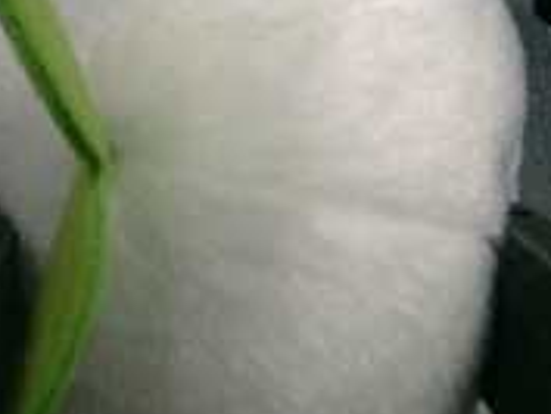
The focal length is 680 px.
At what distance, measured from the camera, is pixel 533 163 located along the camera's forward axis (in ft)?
4.230

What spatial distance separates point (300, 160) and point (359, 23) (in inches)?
0.71

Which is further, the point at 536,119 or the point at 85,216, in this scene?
the point at 536,119

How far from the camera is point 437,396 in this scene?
0.086 meters

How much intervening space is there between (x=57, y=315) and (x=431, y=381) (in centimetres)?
4.5

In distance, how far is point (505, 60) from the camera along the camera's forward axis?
90mm

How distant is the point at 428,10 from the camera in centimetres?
8.4

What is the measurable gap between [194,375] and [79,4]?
0.047m

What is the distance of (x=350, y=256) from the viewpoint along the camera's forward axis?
0.257 feet

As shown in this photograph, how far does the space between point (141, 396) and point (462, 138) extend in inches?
1.92

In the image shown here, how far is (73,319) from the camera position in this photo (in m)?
0.072

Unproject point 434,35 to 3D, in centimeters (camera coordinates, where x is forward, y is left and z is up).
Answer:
(8.3, -1.9, 2.1)

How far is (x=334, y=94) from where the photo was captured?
0.078 meters

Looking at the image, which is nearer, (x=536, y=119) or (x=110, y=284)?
(x=110, y=284)

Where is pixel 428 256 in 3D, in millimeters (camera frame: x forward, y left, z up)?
(82, -17, -6)

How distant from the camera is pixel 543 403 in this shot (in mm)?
83

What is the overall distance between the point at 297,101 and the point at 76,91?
0.081 ft

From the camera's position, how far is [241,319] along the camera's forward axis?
7.7 centimetres

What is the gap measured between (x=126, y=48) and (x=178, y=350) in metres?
0.036

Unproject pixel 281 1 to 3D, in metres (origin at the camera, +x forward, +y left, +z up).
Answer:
(0.079, -0.001, 0.024)

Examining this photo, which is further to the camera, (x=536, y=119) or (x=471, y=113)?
(x=536, y=119)
